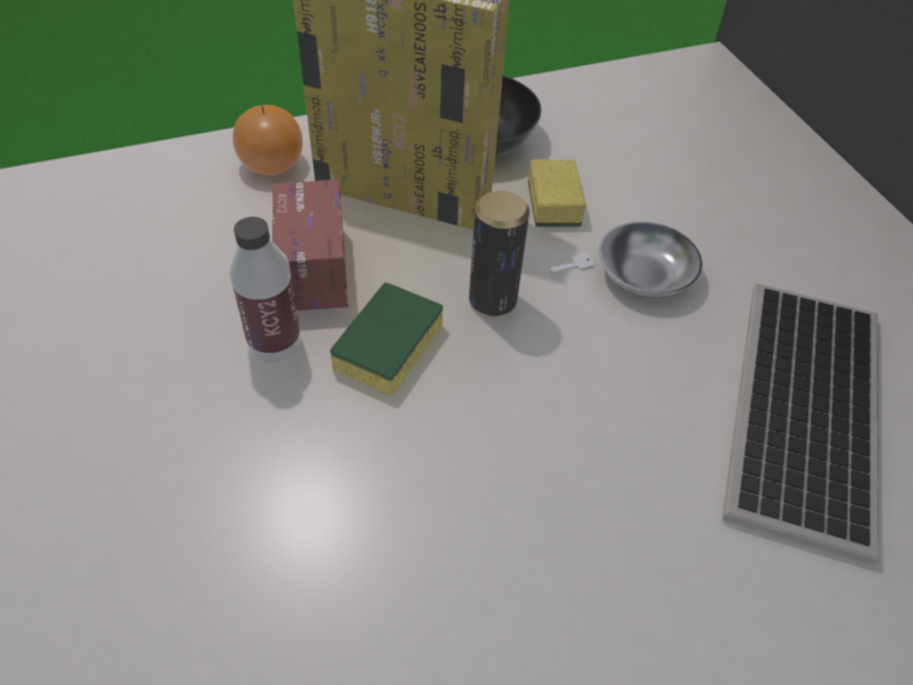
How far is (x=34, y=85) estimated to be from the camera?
2740 millimetres

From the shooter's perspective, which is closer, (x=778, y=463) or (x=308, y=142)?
(x=778, y=463)

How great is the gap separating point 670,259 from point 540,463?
316 millimetres

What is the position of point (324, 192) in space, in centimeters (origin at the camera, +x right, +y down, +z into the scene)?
(-14.2, -16.1, 88.0)

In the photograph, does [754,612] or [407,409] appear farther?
[407,409]

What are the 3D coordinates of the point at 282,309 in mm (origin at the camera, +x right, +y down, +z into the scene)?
(-165, -32, 773)

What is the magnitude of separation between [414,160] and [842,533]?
1.861ft

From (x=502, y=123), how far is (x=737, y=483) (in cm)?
57.8

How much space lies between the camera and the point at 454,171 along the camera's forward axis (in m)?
0.91

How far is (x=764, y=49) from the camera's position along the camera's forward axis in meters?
1.17

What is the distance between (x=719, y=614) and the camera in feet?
2.21

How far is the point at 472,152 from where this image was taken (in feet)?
2.88

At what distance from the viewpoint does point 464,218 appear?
0.95 m

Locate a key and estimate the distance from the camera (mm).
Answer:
[577, 262], 927 mm

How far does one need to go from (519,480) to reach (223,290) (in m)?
0.38

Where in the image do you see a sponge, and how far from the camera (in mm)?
(555, 193), 955 mm

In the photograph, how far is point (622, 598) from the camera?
678 mm

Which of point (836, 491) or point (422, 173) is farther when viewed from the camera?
point (422, 173)

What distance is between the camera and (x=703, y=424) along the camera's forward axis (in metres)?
0.79
